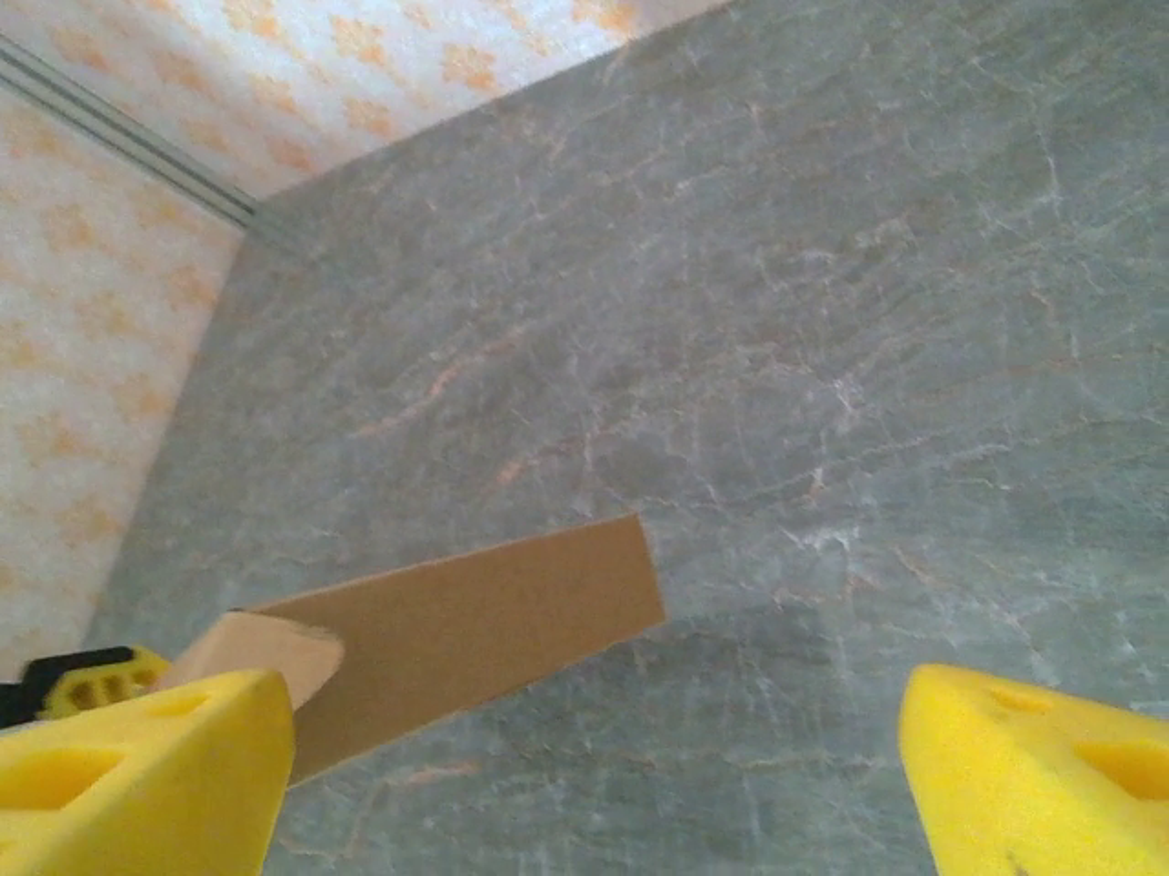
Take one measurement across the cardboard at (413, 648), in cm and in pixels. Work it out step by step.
True span ≈ 4.2 cm
Edge pixels: (394, 572), (432, 720)
Span in pixels = √((432 - 394)² + (720 - 572)²) = 153 px
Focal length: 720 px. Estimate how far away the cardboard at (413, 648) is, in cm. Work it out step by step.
Distance = focal length × true span / span in pixels = 720 × 4.2 / 153 = 19.8 cm
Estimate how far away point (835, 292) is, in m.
0.357
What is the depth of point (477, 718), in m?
0.392
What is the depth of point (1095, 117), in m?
0.312
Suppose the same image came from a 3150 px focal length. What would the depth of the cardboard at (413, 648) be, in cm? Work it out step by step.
Distance = focal length × true span / span in pixels = 3150 × 4.2 / 153 = 86.5 cm
